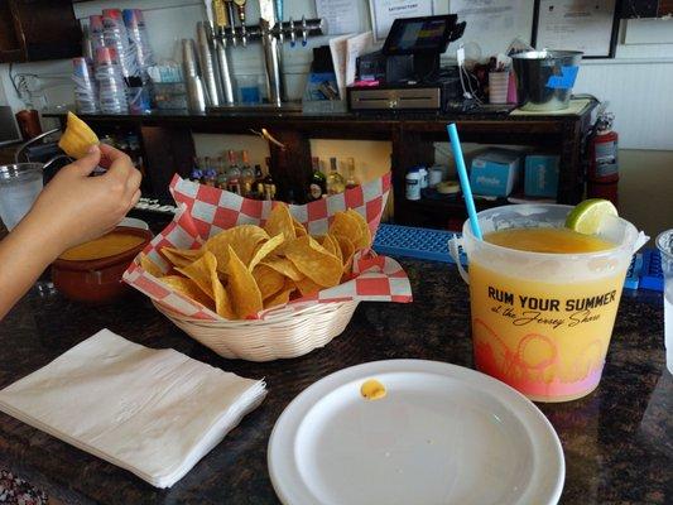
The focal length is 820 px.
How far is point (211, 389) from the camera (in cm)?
65.2
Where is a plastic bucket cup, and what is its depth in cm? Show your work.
Position in the image: (543, 303)
Edges: (533, 205), (553, 399)
Size in pixels = √((553 − 533)² + (399 − 205)²) = 195 px
True size ≈ 15.2 cm
Distance = focal length × true size / size in pixels = 820 × 15.2 / 195 = 63.9 cm
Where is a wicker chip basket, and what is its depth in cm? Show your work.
Position in the image: (269, 331)
Edges: (166, 316), (347, 323)
Size in pixels = √((347 − 166)² + (323 − 316)²) = 181 px
True size ≈ 15.5 cm
Distance = focal length × true size / size in pixels = 820 × 15.5 / 181 = 70.2 cm
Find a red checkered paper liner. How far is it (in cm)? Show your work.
Position in the image: (245, 211)
Edges: (152, 241), (402, 269)
Size in pixels = √((402 − 152)² + (269 − 241)²) = 252 px
True size ≈ 25.4 cm
Distance = focal length × true size / size in pixels = 820 × 25.4 / 252 = 82.7 cm
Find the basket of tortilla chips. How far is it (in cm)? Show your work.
Position in the image: (268, 268)
Edges: (124, 278), (397, 263)
Size in pixels = √((397 − 124)² + (278 − 263)²) = 273 px
True size ≈ 24.5 cm
Distance = focal length × true size / size in pixels = 820 × 24.5 / 273 = 73.6 cm
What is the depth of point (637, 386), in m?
0.667
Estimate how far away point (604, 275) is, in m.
0.616
